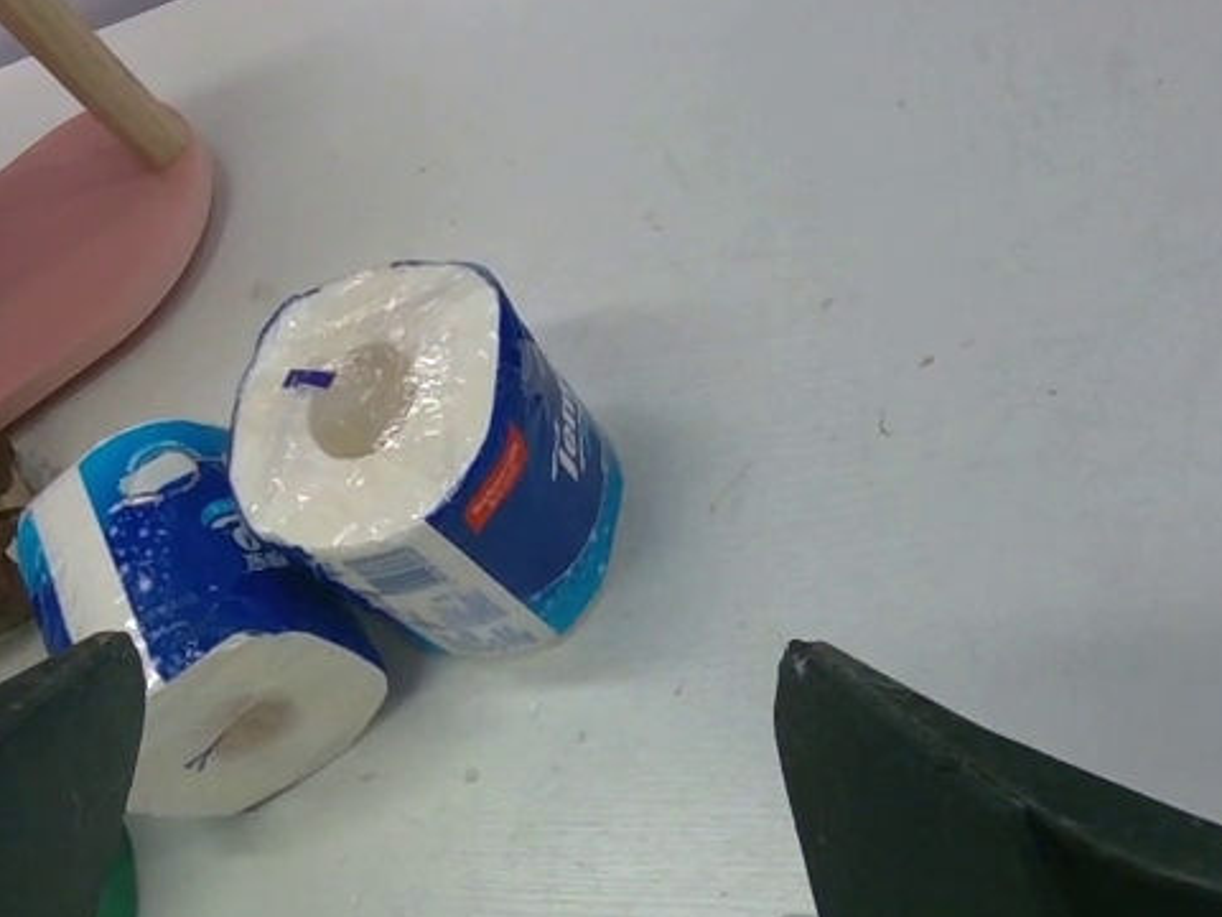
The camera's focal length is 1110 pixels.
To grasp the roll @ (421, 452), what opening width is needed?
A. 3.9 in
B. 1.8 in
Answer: A.
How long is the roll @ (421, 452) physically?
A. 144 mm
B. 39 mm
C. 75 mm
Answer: A.
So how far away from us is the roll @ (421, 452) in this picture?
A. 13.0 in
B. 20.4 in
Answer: A.
